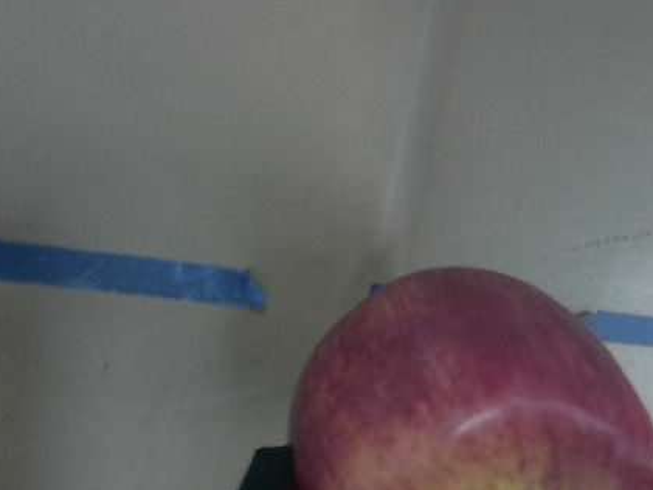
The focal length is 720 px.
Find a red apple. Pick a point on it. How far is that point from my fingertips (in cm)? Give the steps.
Where the fingertips would meet: pixel (470, 471), depth ≈ 16.0 cm
Red apple: pixel (475, 442), depth ≈ 13.7 cm
Forward = object depth − fingertip depth = 13.7 − 16.0 = -2.3 cm
Right of the fingertips ≈ -0.1 cm
Down from the fingertips ≈ -1.4 cm
Straight-line distance = √(forward² + right² + down²) = √((-2.3)² + (-0.1)² + (-1.4)²) = 2.7 cm
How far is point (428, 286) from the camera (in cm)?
17.0
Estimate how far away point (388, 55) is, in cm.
18.9
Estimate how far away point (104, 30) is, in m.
0.168
